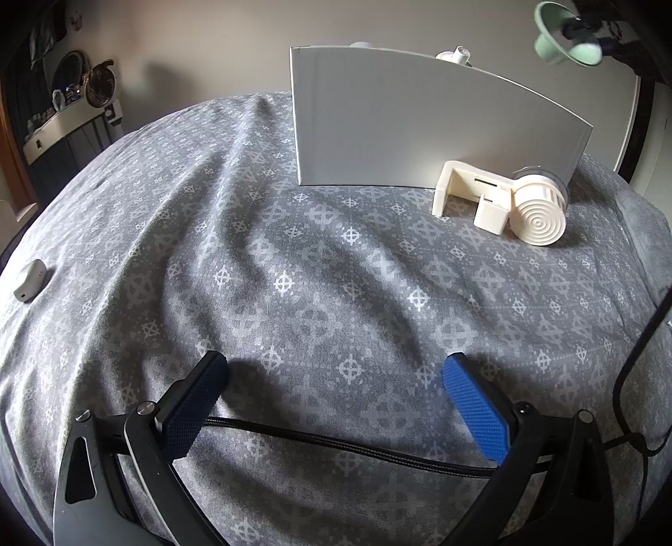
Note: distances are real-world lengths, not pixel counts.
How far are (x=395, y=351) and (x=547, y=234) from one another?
142mm

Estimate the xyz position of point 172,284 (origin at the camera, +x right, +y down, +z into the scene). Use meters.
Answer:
(-0.110, 0.004, 0.139)

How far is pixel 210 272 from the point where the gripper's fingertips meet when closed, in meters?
0.090

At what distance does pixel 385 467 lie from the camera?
0.299ft

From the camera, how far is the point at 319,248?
15.1 centimetres

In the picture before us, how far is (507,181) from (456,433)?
16.5 cm

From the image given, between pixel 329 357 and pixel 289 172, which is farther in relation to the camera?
pixel 289 172

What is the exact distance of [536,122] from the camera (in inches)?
5.07

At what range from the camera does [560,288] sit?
0.449ft

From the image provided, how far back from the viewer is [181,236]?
0.163m

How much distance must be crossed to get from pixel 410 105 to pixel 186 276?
18.1 centimetres

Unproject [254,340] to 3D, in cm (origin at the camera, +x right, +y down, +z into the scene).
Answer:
(-4.5, 3.1, 12.1)

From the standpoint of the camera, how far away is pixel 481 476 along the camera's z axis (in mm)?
79

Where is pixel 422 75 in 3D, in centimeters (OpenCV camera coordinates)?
(4.9, -12.7, 12.0)

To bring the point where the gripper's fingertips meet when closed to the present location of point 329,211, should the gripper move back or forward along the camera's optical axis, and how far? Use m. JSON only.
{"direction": "forward", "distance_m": 0.039}

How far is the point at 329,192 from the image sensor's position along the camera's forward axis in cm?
18.2

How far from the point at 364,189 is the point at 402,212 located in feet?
0.116

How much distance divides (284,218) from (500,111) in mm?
174

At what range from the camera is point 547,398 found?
9.4 cm

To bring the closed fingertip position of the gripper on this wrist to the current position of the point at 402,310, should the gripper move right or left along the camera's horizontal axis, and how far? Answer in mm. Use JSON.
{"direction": "right", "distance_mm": 29}

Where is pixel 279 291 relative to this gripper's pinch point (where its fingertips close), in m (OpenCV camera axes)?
(-0.034, -0.028, 0.004)

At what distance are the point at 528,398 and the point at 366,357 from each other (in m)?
0.089

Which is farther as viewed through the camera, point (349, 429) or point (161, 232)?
point (161, 232)

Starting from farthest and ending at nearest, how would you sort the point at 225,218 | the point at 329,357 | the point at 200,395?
the point at 225,218
the point at 329,357
the point at 200,395

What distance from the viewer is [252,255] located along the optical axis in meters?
0.147

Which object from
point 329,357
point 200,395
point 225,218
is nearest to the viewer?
point 200,395

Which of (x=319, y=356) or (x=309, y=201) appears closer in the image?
(x=319, y=356)
